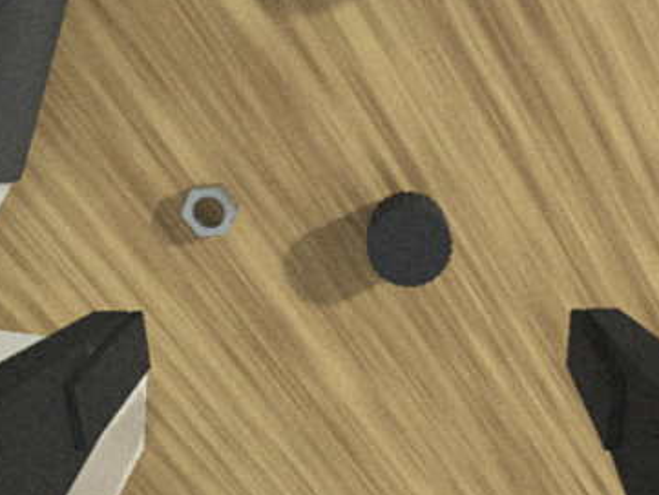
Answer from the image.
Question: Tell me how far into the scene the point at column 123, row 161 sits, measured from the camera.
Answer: 7.9 inches

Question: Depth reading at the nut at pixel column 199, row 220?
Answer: 7.9 inches

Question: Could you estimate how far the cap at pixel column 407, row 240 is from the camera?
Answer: 7.3 inches

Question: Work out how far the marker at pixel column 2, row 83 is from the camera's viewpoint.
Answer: 7.0 inches

